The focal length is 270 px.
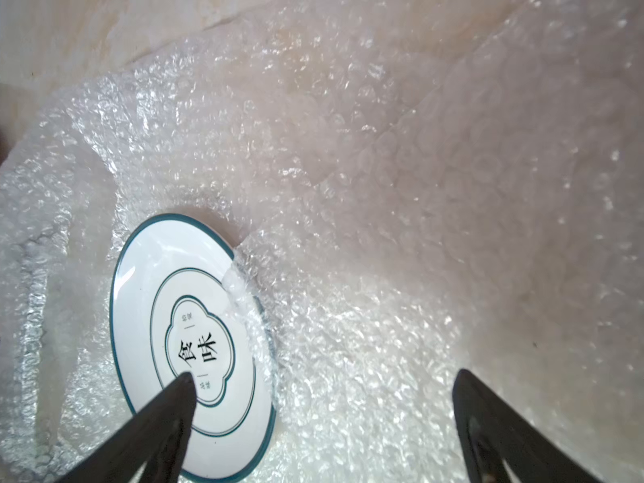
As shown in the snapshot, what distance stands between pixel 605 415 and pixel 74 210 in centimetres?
40.7

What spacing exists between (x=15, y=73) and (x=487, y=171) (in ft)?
1.808

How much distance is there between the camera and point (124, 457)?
0.212 feet

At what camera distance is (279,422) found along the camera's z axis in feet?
0.587

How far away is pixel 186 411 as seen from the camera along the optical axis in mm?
91

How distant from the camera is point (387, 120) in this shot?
13.2 centimetres

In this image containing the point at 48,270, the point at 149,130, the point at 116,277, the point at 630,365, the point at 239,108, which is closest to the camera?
the point at 630,365

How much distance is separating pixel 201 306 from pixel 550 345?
204mm

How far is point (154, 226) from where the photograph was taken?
20.7 cm

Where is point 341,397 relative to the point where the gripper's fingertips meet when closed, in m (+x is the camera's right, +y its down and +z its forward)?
(0.013, 0.034, 0.062)

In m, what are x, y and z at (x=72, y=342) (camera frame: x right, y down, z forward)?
(-0.280, 0.105, 0.297)

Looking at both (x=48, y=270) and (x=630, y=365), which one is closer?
(x=630, y=365)

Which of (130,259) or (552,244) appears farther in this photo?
(130,259)

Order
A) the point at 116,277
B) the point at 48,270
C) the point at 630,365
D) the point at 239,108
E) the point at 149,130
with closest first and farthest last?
the point at 630,365 → the point at 239,108 → the point at 149,130 → the point at 116,277 → the point at 48,270

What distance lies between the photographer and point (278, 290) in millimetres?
168

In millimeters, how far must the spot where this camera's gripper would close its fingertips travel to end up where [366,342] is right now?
58

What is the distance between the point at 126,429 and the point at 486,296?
0.136m

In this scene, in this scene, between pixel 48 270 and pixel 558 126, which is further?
pixel 48 270

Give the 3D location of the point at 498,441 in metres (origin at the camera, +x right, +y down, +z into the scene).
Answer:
(0.049, 0.052, 0.077)

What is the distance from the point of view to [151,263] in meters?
0.221

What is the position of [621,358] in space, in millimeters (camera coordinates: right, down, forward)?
(112, 41, 104)

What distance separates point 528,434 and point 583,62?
0.391 feet

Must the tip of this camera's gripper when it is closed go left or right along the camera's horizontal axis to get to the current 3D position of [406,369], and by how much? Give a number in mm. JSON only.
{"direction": "right", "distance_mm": 45}

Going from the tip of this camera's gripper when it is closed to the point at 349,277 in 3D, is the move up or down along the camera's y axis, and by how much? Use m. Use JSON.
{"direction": "up", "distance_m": 0.031}

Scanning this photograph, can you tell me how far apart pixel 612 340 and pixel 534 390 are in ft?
0.110

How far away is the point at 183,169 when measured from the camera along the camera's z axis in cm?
19.5

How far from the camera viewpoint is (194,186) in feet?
0.629
